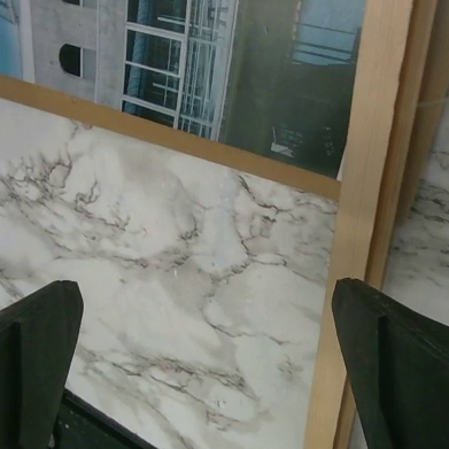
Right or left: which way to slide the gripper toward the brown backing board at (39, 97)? Left.
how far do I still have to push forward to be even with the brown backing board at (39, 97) 16.5cm.
